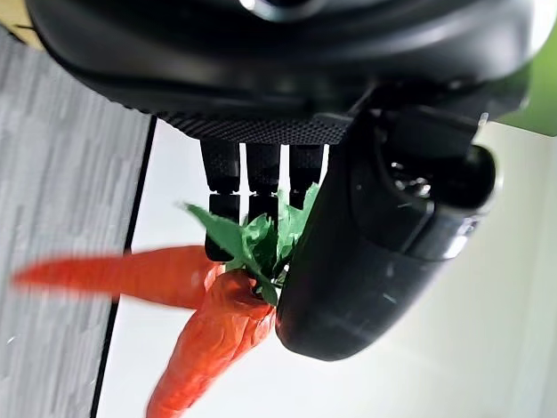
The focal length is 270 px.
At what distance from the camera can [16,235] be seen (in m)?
0.94

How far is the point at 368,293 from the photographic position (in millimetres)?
63

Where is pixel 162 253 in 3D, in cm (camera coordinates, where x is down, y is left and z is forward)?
(2.7, 7.0, 16.4)

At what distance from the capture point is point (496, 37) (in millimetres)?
39

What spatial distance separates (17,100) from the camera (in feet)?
2.87

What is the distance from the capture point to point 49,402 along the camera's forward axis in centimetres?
119.7

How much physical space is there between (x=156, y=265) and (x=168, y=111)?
121 mm

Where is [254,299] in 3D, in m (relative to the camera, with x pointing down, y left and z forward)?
(0.042, 0.011, 0.123)

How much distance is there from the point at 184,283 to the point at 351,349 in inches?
4.16

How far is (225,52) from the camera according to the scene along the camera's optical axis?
0.04m

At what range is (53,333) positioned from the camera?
1.18 m

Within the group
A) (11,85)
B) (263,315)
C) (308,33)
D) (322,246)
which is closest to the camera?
(308,33)

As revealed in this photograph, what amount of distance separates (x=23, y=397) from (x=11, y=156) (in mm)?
942

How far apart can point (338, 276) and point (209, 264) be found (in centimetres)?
10.1

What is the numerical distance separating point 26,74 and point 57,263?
41.88 inches

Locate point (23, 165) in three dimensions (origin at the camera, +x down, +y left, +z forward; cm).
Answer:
(-14.2, 84.6, 93.2)

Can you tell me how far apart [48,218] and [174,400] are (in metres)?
1.25

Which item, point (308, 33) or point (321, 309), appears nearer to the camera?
point (308, 33)

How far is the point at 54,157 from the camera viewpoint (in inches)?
41.46

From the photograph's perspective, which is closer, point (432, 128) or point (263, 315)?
point (432, 128)

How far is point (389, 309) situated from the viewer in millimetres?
64

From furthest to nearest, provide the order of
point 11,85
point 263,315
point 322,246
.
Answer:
point 11,85
point 263,315
point 322,246

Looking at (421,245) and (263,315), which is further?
(263,315)
